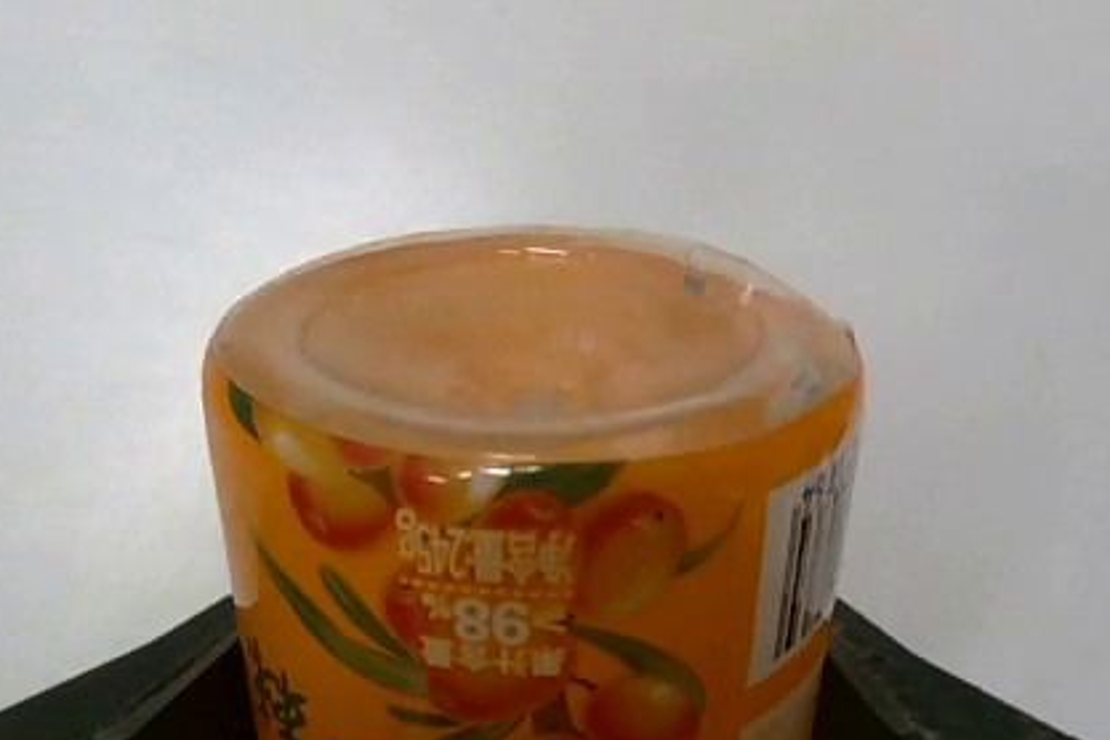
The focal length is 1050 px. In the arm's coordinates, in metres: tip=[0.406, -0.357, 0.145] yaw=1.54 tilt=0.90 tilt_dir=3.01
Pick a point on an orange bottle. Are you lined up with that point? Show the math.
Orange bottle: at (536, 467)
Where the gripper would land, going straight down: (541, 593)
Error right in the image ≈ -0.007 m
Error up in the image ≈ 0.017 m
Image right, in the arm's axes = (cos(yaw), sin(yaw)) = (cos(1.54), sin(1.54)) = (0.031, 1.000)
Image up, in the arm's axes = (-sin(yaw), cos(yaw)) = (-1.000, 0.031)
Move = error right × image right + error up × image up = -0.007 × (0.031, 1.000) + 0.017 × (-1.000, 0.031) = (-0.017, -0.006) m
Goal = tip + move = (0.406, -0.357) + (-0.017, -0.006) = (0.389, -0.363) m
Length of the move = √((-0.017)² + (-0.006)²) = 0.018 m
Lined up (within 0.02 m)? 0.018 < 0.02, so yes
